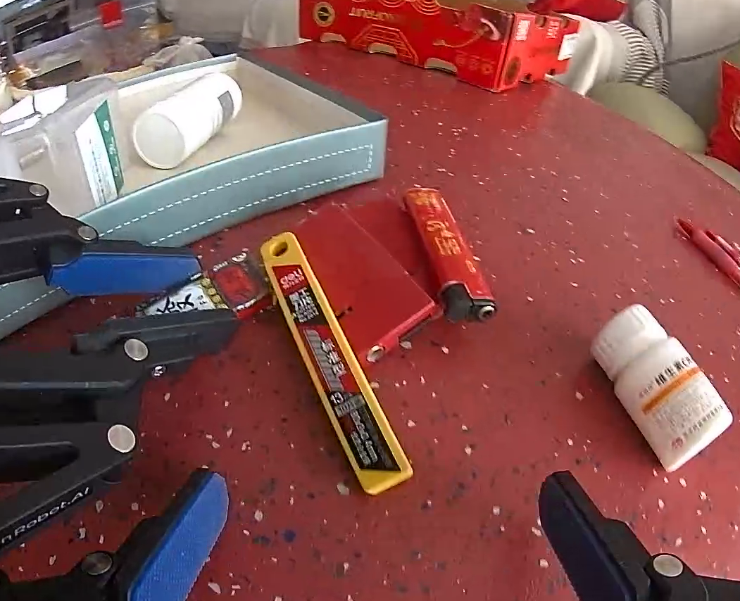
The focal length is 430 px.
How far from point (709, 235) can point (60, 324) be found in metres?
0.396

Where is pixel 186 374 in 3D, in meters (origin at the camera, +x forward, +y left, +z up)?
(0.141, 0.064, -0.024)

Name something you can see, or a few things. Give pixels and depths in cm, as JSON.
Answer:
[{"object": "yellow blade case", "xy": [339, 367], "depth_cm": 13.0}, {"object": "pill bottle", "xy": [661, 386], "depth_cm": 12.1}]

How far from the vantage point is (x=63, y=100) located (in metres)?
0.161

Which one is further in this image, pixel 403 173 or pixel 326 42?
pixel 326 42

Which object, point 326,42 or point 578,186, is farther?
point 326,42

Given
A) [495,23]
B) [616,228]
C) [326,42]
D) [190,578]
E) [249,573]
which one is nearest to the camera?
[190,578]

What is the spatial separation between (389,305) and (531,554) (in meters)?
0.093

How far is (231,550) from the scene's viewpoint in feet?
0.332

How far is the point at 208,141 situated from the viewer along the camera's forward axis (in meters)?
0.256

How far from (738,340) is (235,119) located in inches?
13.95

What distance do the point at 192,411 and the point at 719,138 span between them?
4.294 feet

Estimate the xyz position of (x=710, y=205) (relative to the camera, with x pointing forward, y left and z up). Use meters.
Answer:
(0.304, -0.311, 0.101)

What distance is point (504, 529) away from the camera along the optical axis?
11.1 cm

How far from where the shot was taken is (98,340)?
98 mm

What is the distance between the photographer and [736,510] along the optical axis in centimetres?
11.2

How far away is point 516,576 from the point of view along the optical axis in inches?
3.95

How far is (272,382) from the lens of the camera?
0.142 m
